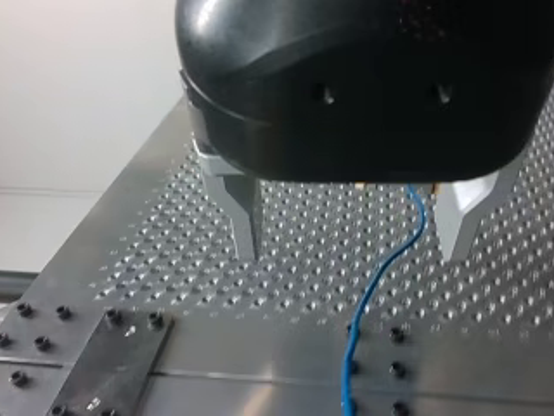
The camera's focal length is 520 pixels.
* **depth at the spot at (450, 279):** 40 cm
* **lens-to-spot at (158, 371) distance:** 35 cm
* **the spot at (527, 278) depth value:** 40 cm
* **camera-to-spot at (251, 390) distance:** 33 cm
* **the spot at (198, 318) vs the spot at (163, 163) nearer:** the spot at (198, 318)
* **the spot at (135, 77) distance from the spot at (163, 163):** 103 cm
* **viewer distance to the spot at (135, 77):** 153 cm
